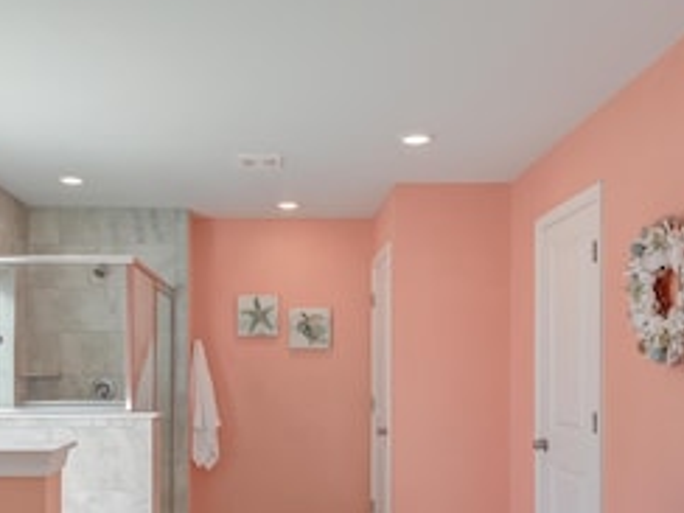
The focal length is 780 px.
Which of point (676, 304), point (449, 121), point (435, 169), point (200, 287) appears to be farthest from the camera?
point (200, 287)

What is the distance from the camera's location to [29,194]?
475 cm

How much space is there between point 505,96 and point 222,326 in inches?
114

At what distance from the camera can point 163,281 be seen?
16.2ft

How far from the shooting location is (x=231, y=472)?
17.7 feet

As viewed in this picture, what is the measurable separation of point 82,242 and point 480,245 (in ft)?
8.45

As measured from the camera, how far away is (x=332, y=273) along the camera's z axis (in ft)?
18.5

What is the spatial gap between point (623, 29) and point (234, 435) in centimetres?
375

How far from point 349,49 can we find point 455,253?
7.09ft

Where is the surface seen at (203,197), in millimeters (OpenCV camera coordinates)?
(-902, -358, 4928)

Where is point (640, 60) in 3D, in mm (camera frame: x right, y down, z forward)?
(1012, -666, 2980)

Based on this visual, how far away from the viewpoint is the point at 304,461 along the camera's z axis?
5.45 m

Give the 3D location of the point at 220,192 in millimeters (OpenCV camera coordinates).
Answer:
(-772, -380, 4789)

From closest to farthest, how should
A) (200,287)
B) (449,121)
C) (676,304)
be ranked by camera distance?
(676,304), (449,121), (200,287)

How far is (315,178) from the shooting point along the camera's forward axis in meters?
4.52

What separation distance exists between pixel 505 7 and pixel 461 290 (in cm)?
237

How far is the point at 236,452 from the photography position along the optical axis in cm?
540

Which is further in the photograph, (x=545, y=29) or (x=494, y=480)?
(x=494, y=480)

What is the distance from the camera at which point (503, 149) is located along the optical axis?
4.05m

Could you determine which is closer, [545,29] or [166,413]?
[545,29]

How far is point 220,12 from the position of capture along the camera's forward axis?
2.40 meters

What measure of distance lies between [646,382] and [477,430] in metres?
1.70

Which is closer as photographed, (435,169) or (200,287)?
(435,169)
